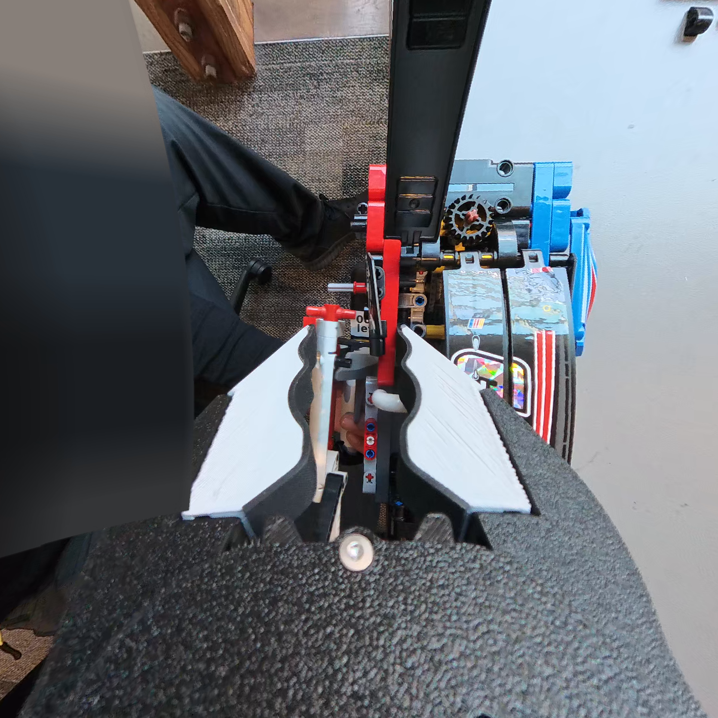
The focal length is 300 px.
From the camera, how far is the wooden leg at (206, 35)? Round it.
72cm

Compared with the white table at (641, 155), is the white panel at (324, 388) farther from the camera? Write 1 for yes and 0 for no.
0

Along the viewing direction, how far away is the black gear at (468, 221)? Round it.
13cm

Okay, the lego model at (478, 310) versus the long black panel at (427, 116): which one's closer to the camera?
the long black panel

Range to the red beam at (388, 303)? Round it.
14cm

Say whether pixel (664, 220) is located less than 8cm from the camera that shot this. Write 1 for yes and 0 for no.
0

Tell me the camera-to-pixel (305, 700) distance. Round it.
4cm

